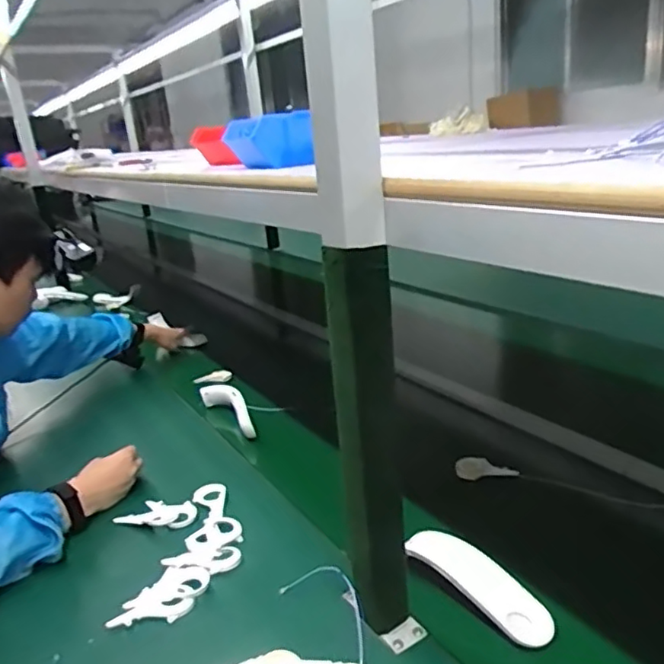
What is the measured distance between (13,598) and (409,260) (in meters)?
1.255

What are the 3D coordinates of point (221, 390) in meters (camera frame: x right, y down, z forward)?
(-0.211, 0.112, 1.154)

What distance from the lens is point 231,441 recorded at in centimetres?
120.7

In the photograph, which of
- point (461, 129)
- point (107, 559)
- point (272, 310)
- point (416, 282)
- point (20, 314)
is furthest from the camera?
point (272, 310)

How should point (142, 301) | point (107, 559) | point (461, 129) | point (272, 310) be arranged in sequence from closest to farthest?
point (107, 559), point (461, 129), point (272, 310), point (142, 301)

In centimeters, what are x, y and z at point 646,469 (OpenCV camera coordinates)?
(44.3, 19.4, 84.8)

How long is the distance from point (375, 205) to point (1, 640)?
619 mm

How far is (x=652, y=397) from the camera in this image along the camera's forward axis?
1.325 meters

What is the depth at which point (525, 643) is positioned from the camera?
1.973ft

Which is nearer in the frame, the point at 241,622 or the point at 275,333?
the point at 241,622

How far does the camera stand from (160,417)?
1.242 meters

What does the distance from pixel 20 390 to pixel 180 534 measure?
1.912ft

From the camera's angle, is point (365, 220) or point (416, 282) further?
point (416, 282)

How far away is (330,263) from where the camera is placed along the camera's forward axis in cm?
51.5

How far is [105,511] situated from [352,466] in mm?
464

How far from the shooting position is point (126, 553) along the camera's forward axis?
769 millimetres

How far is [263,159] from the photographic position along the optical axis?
2.683 feet

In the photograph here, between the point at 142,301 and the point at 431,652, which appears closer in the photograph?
the point at 431,652

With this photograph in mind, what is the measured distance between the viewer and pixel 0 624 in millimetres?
688

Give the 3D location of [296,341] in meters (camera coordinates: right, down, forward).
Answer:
(-0.121, 0.033, 2.060)

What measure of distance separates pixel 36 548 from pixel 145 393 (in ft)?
1.913

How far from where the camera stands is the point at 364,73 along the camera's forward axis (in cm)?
47.2

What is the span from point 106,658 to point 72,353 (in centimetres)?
76.5
